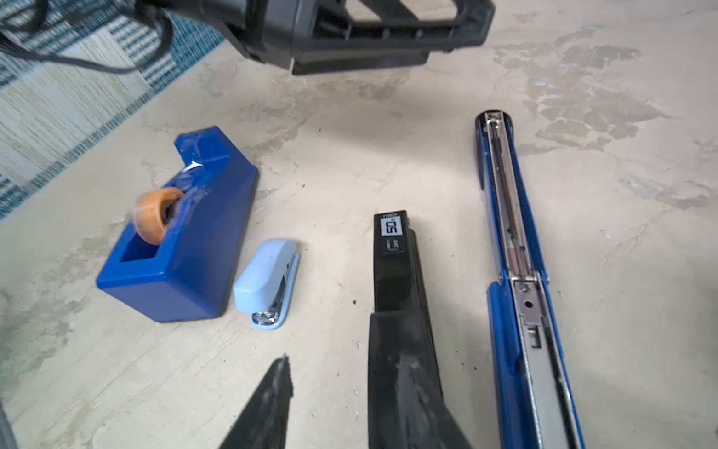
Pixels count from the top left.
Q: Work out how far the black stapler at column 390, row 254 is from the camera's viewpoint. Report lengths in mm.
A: About 200 mm.
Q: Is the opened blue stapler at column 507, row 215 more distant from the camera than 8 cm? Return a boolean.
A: True
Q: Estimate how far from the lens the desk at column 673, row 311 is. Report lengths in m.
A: 0.182 m.
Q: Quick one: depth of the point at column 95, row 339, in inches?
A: It's about 10.2 in away.
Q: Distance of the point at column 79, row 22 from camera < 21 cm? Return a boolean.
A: False
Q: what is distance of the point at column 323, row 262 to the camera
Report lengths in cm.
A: Around 24.9 cm.
